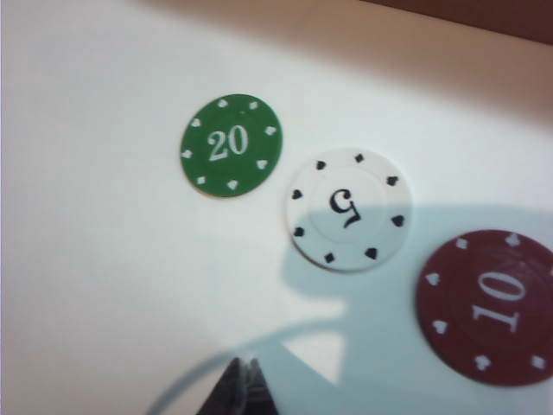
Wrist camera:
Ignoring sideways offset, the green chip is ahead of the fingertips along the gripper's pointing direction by 6.8 centimetres.
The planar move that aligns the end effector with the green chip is 1.0 centimetres left and 2.7 centimetres up.
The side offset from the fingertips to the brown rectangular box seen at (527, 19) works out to 7.8 centimetres right.
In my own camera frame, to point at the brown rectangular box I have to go up.
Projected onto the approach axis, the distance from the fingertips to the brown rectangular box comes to 6.4 centimetres.
